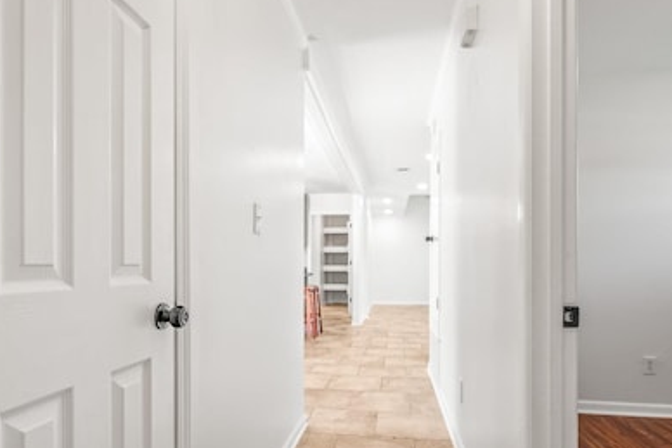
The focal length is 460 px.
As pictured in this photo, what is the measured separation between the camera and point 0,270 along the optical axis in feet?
2.30

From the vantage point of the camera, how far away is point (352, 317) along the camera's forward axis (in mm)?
7710

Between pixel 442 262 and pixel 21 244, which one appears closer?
pixel 21 244

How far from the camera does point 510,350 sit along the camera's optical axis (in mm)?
1475

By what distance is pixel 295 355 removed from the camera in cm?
267

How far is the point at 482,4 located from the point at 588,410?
282 centimetres

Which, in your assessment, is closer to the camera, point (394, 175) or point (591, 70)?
point (591, 70)

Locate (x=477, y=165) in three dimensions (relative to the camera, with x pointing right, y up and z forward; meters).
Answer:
(0.64, 0.26, 2.14)

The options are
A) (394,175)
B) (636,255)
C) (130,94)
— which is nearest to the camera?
(130,94)

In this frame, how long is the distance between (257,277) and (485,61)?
1.32 metres

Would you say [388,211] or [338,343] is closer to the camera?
[338,343]

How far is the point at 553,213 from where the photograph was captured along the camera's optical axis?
1.25 metres

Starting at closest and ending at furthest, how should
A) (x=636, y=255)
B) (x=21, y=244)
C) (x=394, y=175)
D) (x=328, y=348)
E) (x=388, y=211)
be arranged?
(x=21, y=244)
(x=636, y=255)
(x=328, y=348)
(x=394, y=175)
(x=388, y=211)

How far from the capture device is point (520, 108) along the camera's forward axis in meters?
1.36

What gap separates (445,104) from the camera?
336 cm

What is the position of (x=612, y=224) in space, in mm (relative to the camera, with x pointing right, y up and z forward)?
(1972, -13, 3304)

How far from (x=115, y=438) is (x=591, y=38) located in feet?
10.7

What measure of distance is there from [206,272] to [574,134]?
1.13 metres

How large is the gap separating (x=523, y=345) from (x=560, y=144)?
0.56m

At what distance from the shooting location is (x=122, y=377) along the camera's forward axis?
3.29 ft

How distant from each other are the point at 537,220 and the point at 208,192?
38.6 inches

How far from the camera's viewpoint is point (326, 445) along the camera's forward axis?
2.56 meters

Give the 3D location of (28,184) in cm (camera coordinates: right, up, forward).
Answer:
(-50, 6, 76)
